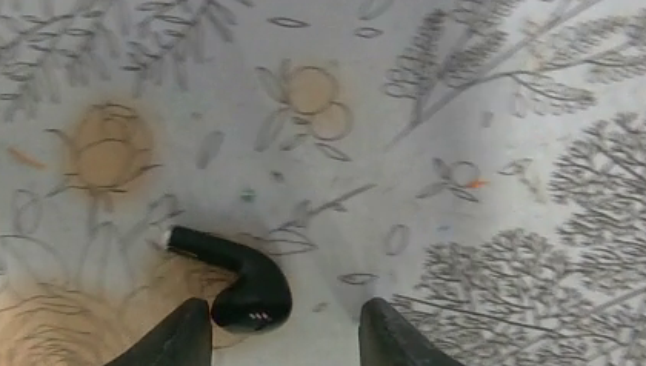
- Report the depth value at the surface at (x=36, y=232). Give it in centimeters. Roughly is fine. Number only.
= 15
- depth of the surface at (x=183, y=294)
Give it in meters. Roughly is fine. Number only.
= 0.15
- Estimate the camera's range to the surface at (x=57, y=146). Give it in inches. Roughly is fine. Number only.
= 6
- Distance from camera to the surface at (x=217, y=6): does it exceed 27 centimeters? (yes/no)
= No.
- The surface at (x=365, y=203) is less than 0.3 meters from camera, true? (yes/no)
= Yes.
